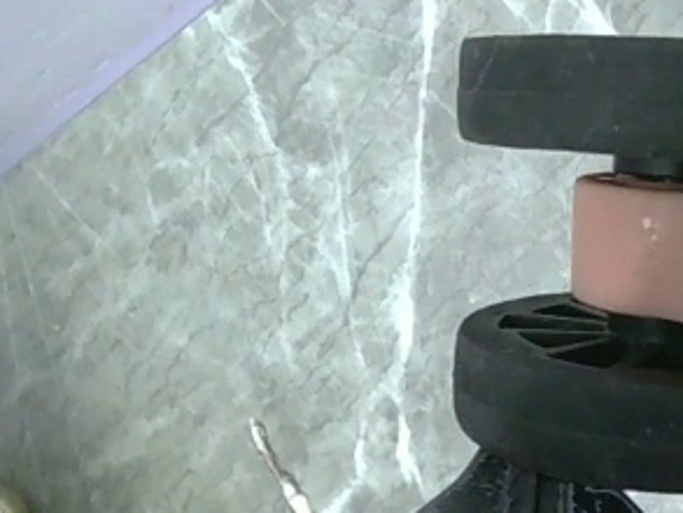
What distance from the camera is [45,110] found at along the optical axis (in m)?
0.367

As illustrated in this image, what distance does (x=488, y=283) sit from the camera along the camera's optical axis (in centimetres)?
30.3

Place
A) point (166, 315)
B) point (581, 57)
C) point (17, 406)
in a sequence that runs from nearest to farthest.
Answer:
point (581, 57)
point (166, 315)
point (17, 406)

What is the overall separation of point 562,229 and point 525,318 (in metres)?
0.178

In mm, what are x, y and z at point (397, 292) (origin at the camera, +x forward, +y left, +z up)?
(317, -18, -11)

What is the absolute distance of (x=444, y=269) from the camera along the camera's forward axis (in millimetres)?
309

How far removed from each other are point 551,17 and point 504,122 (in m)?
0.201

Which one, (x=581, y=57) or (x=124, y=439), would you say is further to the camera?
(x=124, y=439)

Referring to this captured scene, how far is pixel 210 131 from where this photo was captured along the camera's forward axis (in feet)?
1.130

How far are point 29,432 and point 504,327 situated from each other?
0.297 meters

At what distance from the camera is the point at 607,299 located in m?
0.101

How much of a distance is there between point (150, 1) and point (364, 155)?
8.1cm

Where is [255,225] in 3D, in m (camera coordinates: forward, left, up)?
(0.338, 0.025, 0.010)

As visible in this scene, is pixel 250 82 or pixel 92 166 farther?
pixel 92 166

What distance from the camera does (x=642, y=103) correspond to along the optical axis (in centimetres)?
9.4

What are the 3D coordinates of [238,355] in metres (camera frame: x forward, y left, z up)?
(0.343, 0.031, -0.032)

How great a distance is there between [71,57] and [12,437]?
13.5 cm

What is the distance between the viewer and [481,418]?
11.0 centimetres

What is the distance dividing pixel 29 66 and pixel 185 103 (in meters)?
0.045

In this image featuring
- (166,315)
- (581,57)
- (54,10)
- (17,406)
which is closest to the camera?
(581,57)

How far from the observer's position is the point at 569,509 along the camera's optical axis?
0.316 ft

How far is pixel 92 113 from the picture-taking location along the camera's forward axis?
14.36 inches

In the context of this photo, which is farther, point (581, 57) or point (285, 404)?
point (285, 404)
